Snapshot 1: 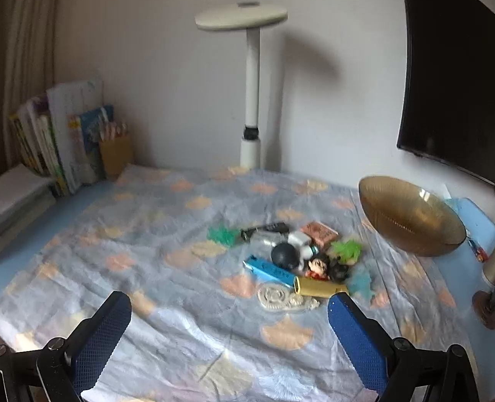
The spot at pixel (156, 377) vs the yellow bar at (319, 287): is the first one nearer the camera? yep
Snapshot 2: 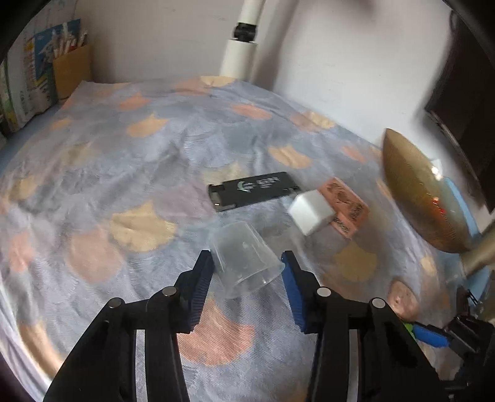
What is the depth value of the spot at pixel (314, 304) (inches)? approximately 2.8 in
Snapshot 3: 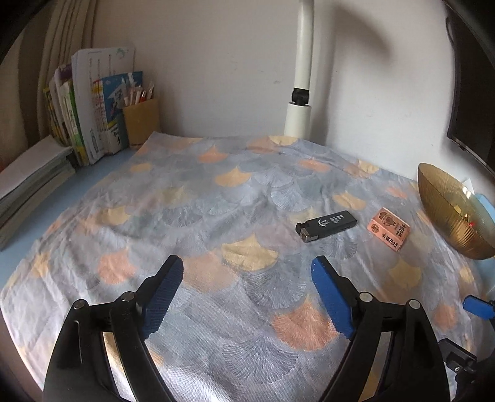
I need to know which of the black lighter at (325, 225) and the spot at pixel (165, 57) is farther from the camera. the spot at pixel (165, 57)
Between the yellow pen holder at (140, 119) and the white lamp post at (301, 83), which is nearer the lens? the white lamp post
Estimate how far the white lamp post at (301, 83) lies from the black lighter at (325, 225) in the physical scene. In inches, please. approximately 9.6 in
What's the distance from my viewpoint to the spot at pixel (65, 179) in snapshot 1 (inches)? approximately 19.0 in
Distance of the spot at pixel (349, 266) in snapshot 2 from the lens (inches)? approximately 5.8 in
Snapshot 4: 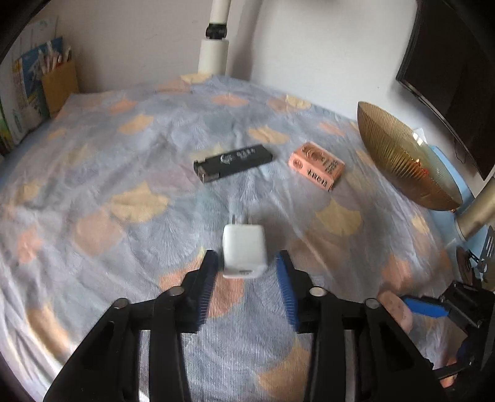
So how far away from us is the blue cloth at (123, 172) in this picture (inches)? approximately 6.3 in
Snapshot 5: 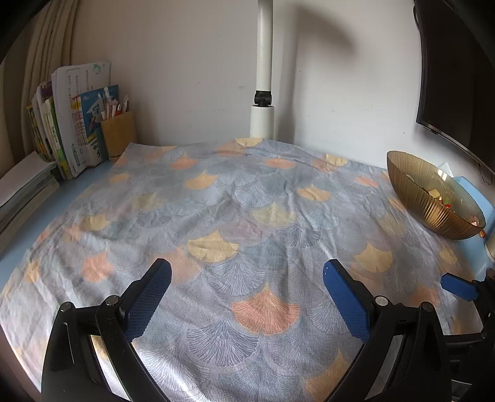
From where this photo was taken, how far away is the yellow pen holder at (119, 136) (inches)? approximately 15.3 in
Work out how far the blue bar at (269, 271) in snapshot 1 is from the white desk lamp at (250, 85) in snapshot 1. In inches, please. approximately 14.7 in
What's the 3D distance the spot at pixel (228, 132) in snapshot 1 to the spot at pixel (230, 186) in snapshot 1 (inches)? approximately 6.4 in
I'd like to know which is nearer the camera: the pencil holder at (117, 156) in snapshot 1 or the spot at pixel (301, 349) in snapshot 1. the spot at pixel (301, 349) in snapshot 1
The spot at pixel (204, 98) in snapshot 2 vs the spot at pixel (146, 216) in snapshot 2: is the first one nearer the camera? nope
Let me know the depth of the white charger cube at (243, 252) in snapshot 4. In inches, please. approximately 4.5 in
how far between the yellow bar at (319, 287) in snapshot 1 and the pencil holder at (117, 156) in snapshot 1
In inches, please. approximately 23.0 in
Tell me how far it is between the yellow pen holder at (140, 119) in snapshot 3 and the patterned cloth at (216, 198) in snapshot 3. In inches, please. approximately 12.6 in
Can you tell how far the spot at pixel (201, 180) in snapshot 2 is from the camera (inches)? approximately 6.6 in
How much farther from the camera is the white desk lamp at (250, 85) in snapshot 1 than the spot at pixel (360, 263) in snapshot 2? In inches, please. 12.1 in
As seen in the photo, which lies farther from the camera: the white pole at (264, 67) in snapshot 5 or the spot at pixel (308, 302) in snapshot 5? the white pole at (264, 67) in snapshot 5
